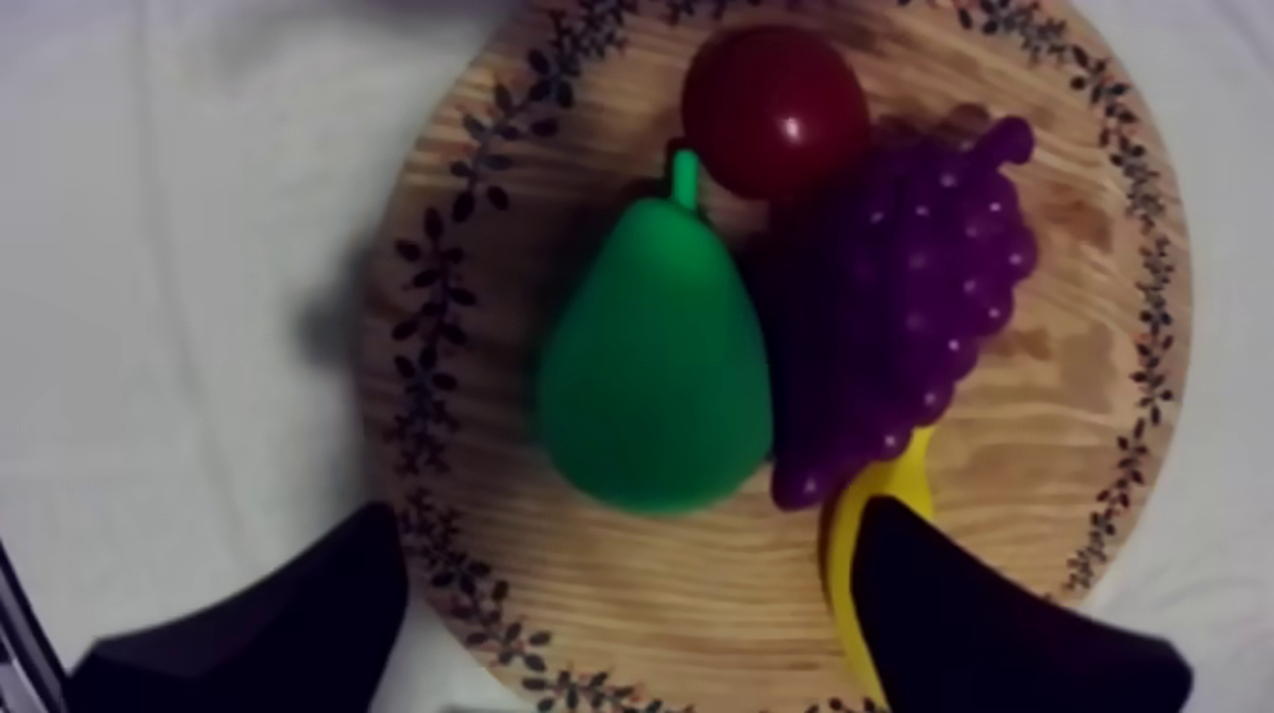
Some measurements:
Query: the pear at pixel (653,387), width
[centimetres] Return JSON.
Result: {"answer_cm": 5.7}
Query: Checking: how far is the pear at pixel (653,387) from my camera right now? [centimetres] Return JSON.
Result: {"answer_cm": 17.5}
